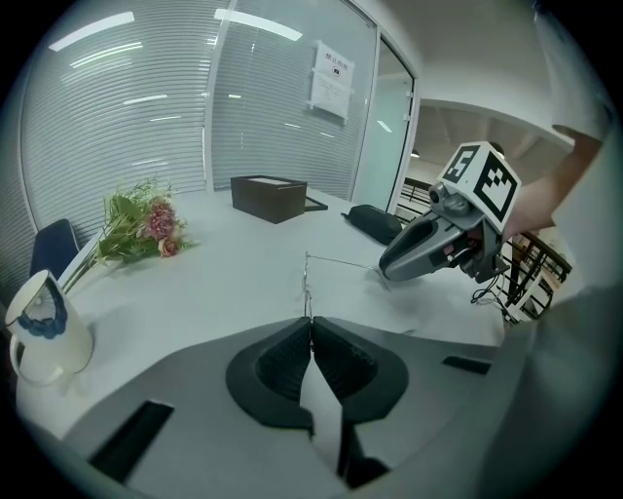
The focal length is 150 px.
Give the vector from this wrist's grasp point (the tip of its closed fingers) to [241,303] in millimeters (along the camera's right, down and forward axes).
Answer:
(-90, 15, 50)

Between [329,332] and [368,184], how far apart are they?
160.2 centimetres

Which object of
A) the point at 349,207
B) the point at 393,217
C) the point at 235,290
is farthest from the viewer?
the point at 349,207

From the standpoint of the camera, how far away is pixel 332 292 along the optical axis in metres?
0.194

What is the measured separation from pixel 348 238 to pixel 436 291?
0.213 meters

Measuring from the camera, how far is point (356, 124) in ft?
3.073

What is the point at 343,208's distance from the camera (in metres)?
0.569

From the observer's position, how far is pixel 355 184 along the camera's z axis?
1244 mm

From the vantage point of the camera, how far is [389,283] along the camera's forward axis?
8.63 inches

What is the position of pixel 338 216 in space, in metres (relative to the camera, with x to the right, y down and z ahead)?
(0.090, -0.097, 0.465)

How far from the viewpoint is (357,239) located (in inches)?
13.41

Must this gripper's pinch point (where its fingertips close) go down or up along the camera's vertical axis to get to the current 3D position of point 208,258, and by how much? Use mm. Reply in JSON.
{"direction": "up", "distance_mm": 33}

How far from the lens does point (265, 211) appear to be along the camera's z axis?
0.362 meters

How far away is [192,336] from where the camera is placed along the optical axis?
0.368 ft

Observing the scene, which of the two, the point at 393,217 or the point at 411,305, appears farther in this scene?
the point at 393,217

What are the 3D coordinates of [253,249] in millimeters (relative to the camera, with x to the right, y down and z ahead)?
(-103, 6, 256)

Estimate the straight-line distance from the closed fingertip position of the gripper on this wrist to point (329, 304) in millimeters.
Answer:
71

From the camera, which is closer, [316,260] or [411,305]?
[411,305]

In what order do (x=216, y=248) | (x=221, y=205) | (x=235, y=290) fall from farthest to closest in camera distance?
(x=221, y=205), (x=216, y=248), (x=235, y=290)

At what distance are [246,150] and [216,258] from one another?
67.2cm

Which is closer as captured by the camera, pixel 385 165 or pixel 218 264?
pixel 218 264

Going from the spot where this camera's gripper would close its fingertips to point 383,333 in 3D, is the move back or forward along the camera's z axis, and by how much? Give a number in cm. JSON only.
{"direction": "back", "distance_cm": 3.8}

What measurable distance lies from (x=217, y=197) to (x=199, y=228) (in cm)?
31.1

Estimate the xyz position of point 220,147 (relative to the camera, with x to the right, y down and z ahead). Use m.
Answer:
(-0.423, -0.467, 0.549)

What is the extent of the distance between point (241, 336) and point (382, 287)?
0.673 ft

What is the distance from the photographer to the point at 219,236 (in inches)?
11.05

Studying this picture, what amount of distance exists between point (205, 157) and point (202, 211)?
350mm
